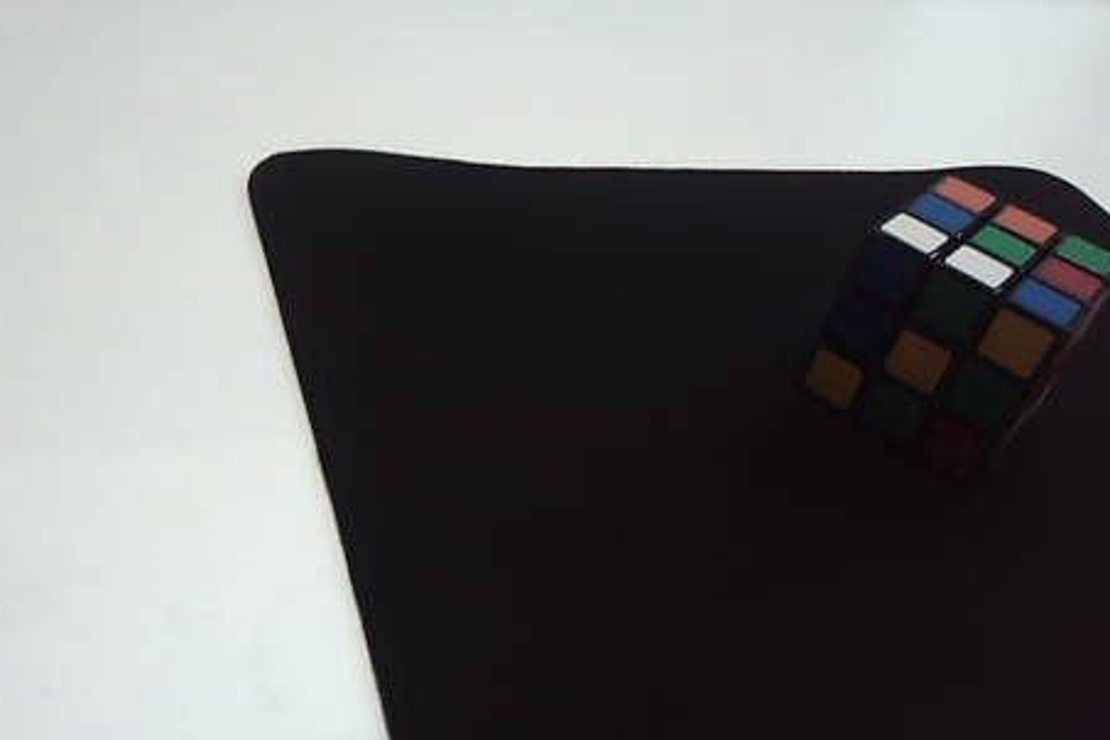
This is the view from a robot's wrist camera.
Question: open gripper how much for the cube @ 964,305? Measure in metres. Roughly is fine.
Answer: roughly 0.06 m

Question: Depth estimate for the cube @ 964,305, please. Measure in metres. Roughly is fine.
Answer: roughly 0.30 m

